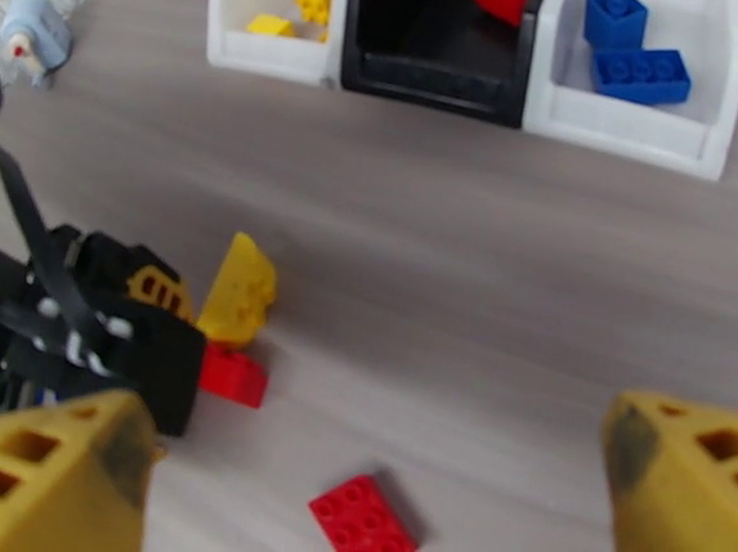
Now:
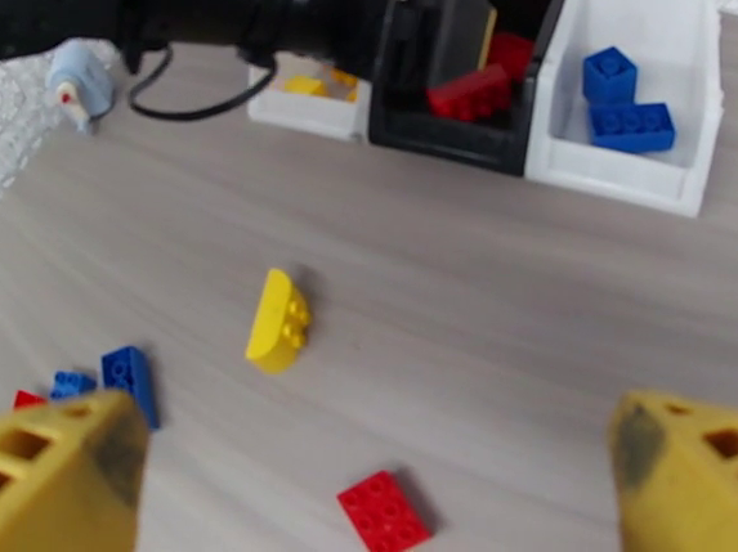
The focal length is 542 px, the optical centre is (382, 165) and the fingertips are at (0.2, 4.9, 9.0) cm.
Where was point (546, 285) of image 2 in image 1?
[548, 255]
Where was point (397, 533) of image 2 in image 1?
[378, 548]
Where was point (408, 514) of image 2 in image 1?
[390, 526]
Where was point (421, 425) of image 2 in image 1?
[404, 420]
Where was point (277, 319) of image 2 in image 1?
[238, 294]
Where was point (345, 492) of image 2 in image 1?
[318, 499]
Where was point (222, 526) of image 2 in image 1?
[184, 532]
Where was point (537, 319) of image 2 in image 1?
[537, 296]
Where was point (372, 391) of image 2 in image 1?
[347, 379]
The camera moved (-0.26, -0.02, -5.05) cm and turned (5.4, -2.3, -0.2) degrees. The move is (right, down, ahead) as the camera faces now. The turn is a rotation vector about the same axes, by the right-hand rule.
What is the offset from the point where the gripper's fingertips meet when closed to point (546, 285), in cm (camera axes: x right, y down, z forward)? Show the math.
Match in image 1: (548, 255)
Lens distortion: too large to triangulate
Depth by eye ≈ 32.1 cm
Right of the camera ≈ 10.3 cm
Down from the camera ≈ 7.5 cm
From the fingertips = (right, down, depth) − fingertips = (10.3, 7.5, 32.1) − (0.2, 4.9, 9.0) = (10.1, 2.6, 23.1) cm
Between the fingers? no
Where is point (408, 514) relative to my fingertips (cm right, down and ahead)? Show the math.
Match in image 1: (390, 526)
Lens distortion: small
With the camera's turn undone = (390, 526) rotated by (-5.4, 2.3, 0.2) degrees = (412, 606)
Shift in y = 606 − 514 = 92 px
Pixels from centre = 606 − 165 = 441 px
Depth = (focal length × move down − pixels from centre × move ahead) ÷ shift = (542 × (-0.02) − 441 × (-5.05)) ÷ 92 = (-10.84 − (-2227.05)) ÷ 92 = 2216.21 ÷ 92 = 24.1 cm
Right of the camera ≈ 1.4 cm
Down from the camera ≈ 18.6 cm
From the fingertips = (right, down, depth) − fingertips = (1.4, 18.6, 24.1) − (0.2, 4.9, 9.0) = (1.2, 13.7, 15.1) cm
Between the fingers? no
